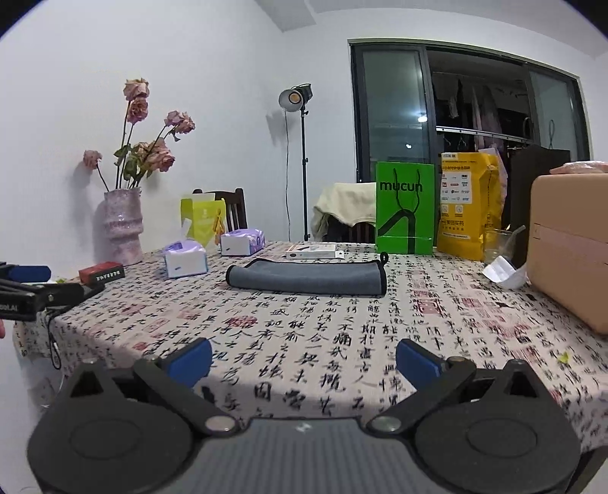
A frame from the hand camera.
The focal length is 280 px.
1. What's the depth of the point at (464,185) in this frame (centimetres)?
Depth: 66.7 cm.
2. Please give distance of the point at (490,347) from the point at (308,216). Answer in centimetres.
About 191.9 cm apart.
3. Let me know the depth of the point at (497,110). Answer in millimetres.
Approximately 2456 mm.
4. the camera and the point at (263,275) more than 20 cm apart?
yes
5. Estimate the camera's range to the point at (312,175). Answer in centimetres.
It's 212.8 cm away.
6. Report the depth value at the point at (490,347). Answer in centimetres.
I'd say 27.5 cm.
